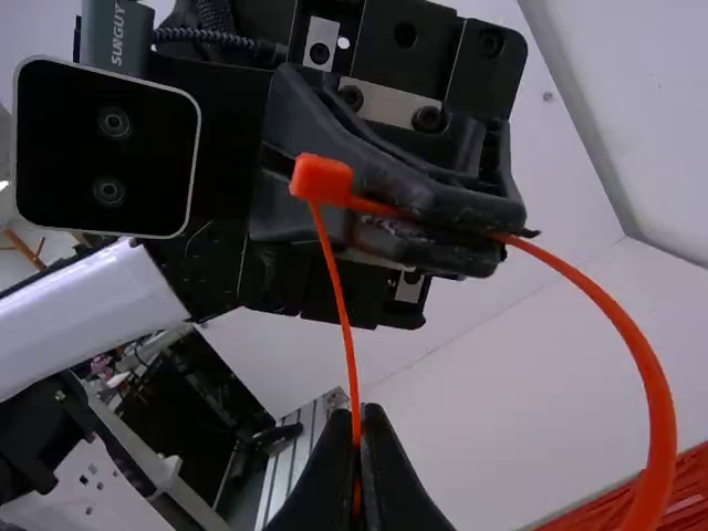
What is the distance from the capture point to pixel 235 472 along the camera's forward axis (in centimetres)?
219.3

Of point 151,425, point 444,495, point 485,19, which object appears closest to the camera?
point 444,495

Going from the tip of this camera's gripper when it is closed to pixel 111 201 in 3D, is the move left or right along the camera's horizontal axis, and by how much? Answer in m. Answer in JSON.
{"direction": "left", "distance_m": 0.067}

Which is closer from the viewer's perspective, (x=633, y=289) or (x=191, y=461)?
(x=633, y=289)

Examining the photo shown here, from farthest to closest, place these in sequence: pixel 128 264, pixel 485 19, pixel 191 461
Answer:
1. pixel 191 461
2. pixel 485 19
3. pixel 128 264

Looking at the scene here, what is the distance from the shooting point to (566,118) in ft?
2.411

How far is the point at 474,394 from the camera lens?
27.51 inches

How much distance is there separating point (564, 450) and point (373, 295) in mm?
499

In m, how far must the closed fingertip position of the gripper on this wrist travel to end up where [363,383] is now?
0.806

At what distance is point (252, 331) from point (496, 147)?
781mm

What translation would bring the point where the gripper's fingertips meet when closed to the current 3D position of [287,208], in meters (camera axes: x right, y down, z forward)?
(-0.016, -0.049, 0.004)

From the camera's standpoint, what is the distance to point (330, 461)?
0.223 ft

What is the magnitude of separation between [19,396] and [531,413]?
1.899 ft

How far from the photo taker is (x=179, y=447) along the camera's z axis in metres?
2.003

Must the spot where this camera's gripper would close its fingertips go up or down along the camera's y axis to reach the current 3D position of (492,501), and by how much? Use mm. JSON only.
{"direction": "down", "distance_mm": 247}

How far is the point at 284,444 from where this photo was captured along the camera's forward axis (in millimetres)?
826

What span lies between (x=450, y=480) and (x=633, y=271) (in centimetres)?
46.2

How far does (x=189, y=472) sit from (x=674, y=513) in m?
2.056

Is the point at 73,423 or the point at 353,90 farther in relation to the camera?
the point at 73,423

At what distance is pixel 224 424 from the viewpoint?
7.329 feet

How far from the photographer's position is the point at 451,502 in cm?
55.7

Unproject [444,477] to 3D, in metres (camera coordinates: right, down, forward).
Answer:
(0.123, 0.286, 0.596)

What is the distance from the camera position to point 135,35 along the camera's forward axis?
0.378 ft

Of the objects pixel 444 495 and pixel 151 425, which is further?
pixel 151 425

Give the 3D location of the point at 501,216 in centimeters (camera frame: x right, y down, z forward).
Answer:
(1.9, -0.7, 5.6)

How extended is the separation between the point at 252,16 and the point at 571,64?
68.7 centimetres

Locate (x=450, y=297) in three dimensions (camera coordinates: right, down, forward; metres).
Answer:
(0.182, 0.050, 0.829)
